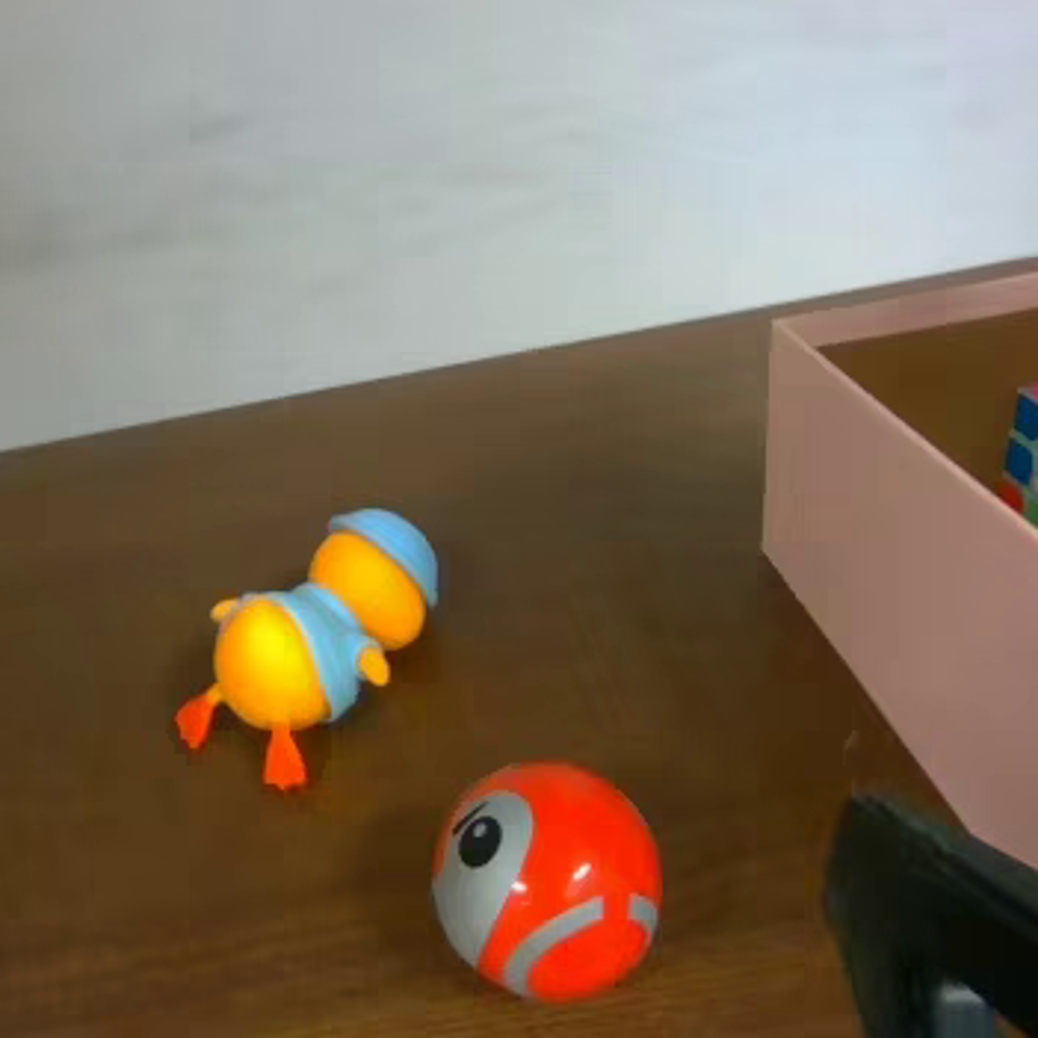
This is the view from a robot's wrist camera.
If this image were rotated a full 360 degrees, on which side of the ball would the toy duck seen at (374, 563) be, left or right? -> left
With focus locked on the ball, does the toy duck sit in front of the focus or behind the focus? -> behind the focus
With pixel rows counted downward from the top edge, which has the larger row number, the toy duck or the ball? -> the ball
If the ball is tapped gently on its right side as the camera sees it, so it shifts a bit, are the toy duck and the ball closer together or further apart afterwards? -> closer together
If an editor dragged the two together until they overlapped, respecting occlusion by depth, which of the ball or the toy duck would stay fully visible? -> the ball
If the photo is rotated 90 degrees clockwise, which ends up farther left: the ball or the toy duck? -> the ball
